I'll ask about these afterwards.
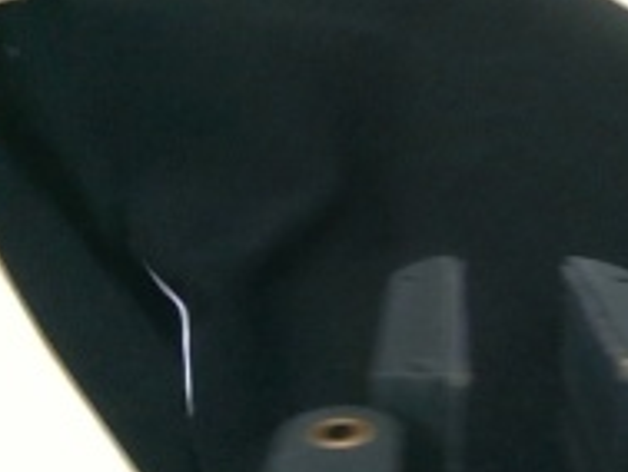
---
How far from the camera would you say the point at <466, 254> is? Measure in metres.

0.212 m

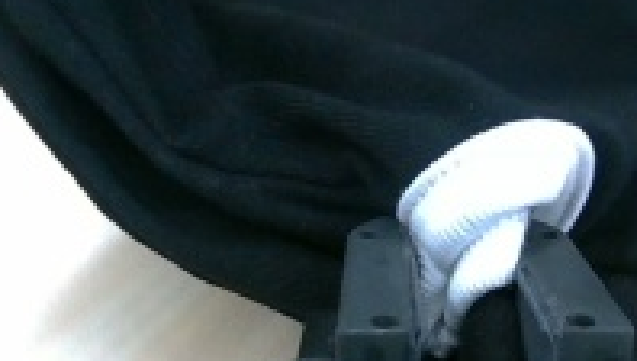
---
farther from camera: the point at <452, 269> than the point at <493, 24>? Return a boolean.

false

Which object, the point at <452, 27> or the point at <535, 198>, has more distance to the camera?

the point at <452, 27>

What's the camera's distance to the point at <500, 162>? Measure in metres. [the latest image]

0.106 m

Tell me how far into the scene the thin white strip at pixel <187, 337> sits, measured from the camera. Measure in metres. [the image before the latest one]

0.207 m

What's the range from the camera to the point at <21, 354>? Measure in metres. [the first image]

0.219 m

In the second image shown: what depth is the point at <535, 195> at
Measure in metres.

0.103 m

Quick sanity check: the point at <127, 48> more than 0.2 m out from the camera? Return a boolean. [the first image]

true

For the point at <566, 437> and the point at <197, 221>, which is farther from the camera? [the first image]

the point at <197, 221>

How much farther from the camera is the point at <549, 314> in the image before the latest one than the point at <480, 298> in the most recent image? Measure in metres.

0.099 m

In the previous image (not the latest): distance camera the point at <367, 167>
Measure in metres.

0.232 m

